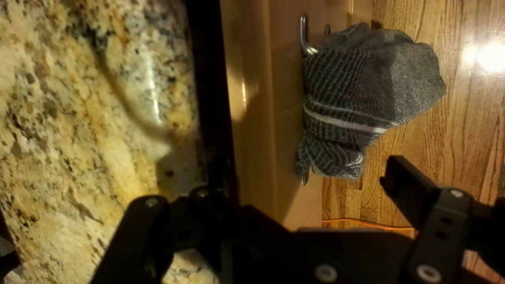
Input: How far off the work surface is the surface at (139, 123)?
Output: It's 0.0 cm up.
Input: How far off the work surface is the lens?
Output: It's 8.2 cm up.
